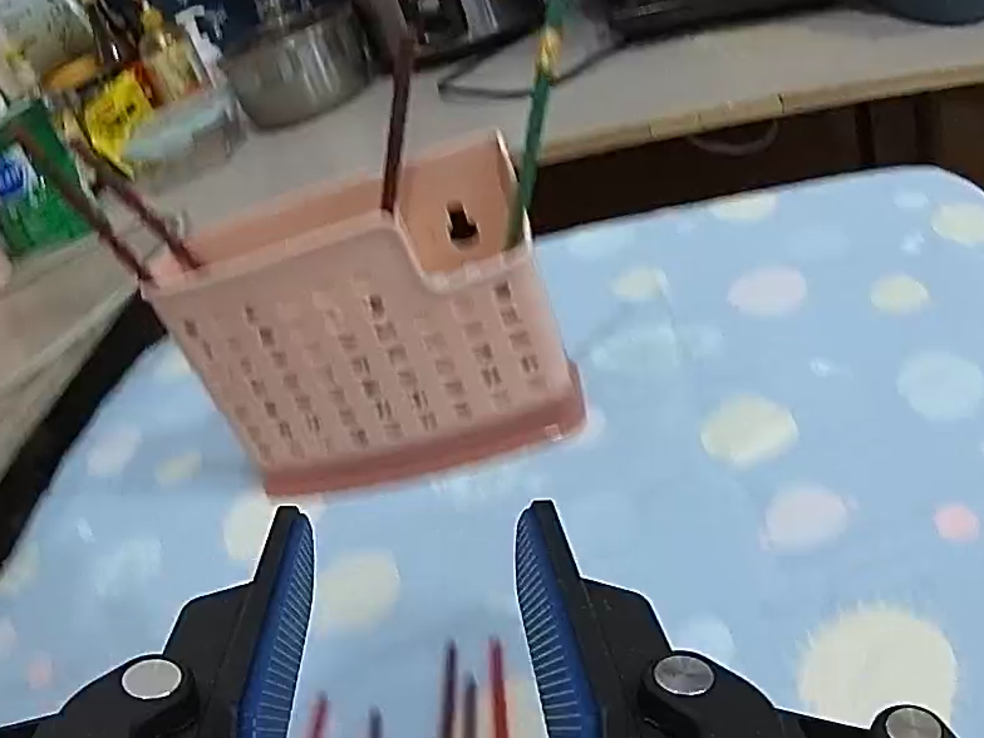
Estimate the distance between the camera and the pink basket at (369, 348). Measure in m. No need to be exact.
The camera is 0.36 m from the pink basket at (369, 348).

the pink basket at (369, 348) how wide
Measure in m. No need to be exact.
About 0.18 m.

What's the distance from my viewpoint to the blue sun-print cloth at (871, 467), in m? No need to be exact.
0.30 m from the camera.

